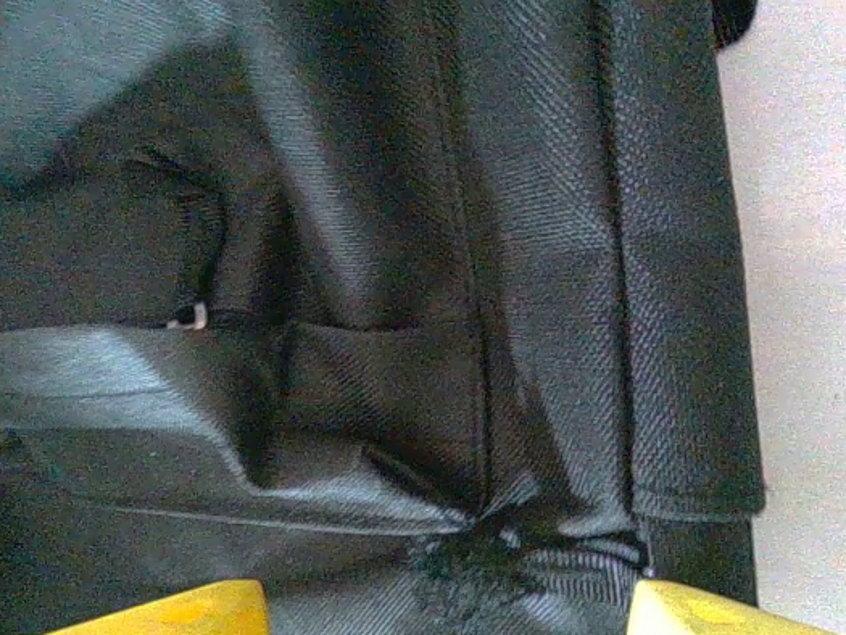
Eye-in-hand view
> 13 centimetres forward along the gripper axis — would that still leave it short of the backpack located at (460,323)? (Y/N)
N
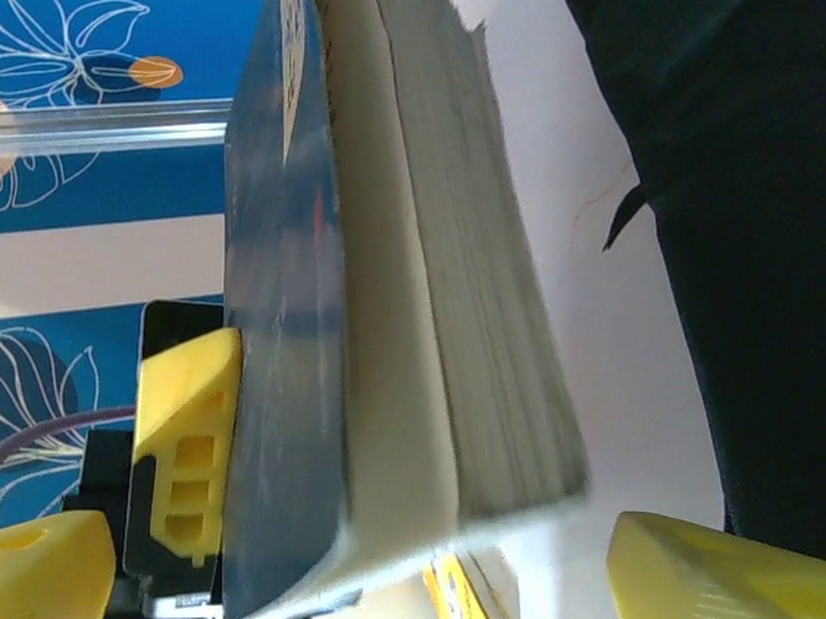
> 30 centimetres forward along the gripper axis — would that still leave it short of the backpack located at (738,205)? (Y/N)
N
